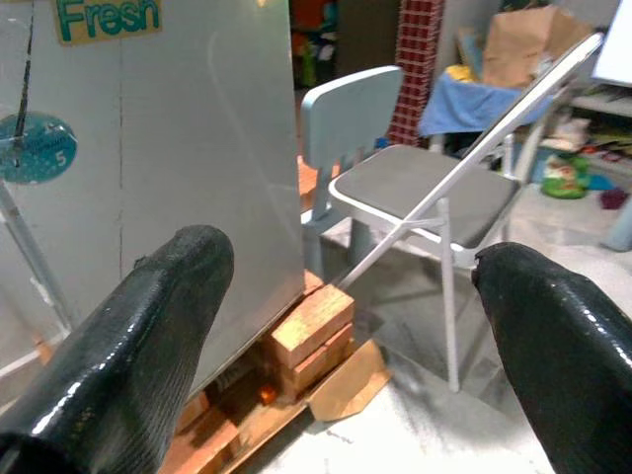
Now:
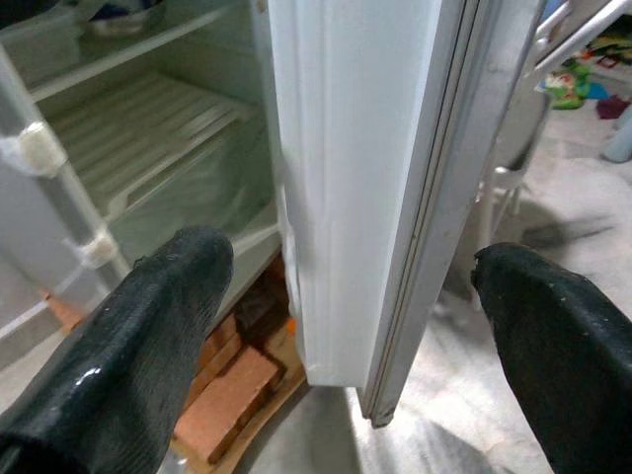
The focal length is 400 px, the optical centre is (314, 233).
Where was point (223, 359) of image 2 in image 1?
[187, 418]
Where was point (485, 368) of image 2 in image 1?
[457, 454]
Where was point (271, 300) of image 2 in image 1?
[249, 366]
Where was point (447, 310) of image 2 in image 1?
[424, 389]
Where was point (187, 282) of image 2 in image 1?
on the gripper
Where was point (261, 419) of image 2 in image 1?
out of view
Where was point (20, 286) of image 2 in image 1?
[21, 333]
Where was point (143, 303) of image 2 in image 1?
on the gripper
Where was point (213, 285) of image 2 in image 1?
on the gripper
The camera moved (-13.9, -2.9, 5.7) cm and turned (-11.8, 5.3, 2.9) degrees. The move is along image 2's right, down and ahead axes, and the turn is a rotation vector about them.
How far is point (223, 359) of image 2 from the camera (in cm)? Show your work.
Match in image 1: (187, 418)
Lens distortion: small
Without the rotation = (187, 418) rotated by (11.8, -5.3, -2.9) degrees = (163, 336)
Disparity in x = 163 - 223 = -60 px
Pixels from centre = 163 - 314 = -151 px
Depth = (focal length * move right - pixels from centre * move ahead) / disparity = (400 * (-13.9) - (-151) * 5.7) / (-60) = (-5560 - (-860.7)) / (-60) = -4699.3 / (-60) = 78.3 cm
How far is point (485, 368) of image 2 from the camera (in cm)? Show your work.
Match in image 1: (457, 454)
Lens distortion: small
Without the rotation = (457, 454) rotated by (11.8, -5.3, -2.9) degrees = (414, 346)
Disparity in x = 414 - 485 = -71 px
Pixels from centre = 414 - 314 = 100 px
Depth = (focal length * move right - pixels from centre * move ahead) / disparity = (400 * (-13.9) - 100 * 5.7) / (-71) = (-5560 - 570) / (-71) = -6130 / (-71) = 86.3 cm
